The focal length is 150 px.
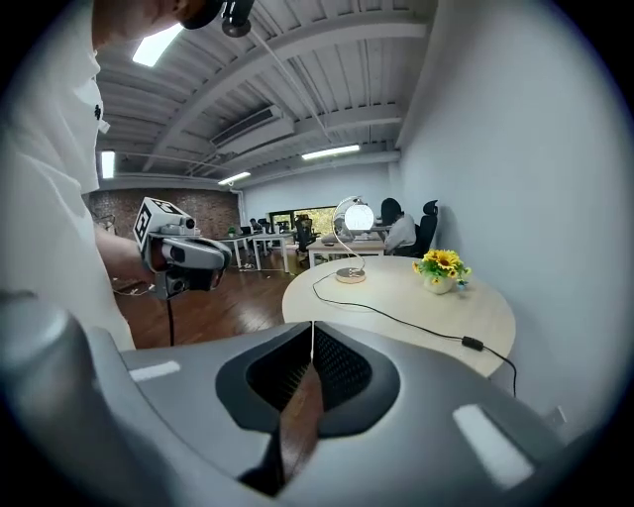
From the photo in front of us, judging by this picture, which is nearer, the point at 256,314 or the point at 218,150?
the point at 256,314

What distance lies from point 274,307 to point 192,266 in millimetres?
1854

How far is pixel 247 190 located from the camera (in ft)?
15.008

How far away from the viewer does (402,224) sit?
4.367 feet

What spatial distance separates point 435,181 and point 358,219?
5.432 feet

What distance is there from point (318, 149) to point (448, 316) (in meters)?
3.925

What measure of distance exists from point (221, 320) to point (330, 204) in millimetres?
3548

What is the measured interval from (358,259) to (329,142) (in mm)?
3221

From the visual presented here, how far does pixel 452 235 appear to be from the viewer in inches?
47.31

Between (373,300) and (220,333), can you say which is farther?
(220,333)

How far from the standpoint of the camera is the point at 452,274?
423mm

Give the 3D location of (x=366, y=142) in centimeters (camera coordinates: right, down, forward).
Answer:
(117.0, -262.5, 309.5)

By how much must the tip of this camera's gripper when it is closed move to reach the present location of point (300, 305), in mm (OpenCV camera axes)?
(-54, 143, 397)

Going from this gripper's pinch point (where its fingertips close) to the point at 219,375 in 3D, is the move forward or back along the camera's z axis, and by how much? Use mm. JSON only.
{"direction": "back", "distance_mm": 64}

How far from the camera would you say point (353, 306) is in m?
0.476

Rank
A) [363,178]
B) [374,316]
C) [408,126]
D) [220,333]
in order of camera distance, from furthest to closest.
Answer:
[363,178]
[408,126]
[220,333]
[374,316]

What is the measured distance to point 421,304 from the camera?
427 millimetres

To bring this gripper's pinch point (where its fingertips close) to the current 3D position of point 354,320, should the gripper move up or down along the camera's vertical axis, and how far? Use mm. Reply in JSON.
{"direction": "down", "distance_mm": 154}

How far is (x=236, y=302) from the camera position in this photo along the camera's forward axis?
6.370ft

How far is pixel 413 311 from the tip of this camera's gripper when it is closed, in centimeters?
44.9

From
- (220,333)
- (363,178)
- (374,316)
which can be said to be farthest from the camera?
(363,178)

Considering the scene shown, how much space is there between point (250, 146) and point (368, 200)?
3.005 metres

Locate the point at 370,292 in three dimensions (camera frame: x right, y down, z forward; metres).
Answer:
(0.204, 0.166, 0.547)

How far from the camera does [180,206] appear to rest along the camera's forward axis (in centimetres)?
330.5

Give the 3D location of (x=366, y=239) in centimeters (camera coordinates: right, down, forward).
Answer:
(57.3, -12.7, 173.2)

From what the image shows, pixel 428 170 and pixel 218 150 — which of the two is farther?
pixel 218 150

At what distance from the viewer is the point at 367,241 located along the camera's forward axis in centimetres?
160.4
